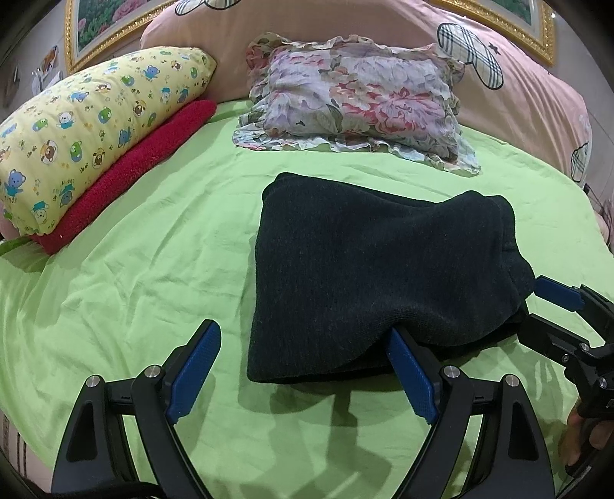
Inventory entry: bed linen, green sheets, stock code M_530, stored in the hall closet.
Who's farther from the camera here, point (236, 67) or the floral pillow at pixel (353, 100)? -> Point (236, 67).
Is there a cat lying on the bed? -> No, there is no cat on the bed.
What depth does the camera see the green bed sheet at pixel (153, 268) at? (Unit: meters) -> About 0.20m.
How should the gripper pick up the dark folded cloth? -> Pinch a folded edge and lift gently.
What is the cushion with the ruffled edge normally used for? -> Resting the head or decorating a bed.
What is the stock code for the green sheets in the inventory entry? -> The stock code for the green sheets is M_530.
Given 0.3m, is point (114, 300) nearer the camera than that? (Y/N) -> Y.
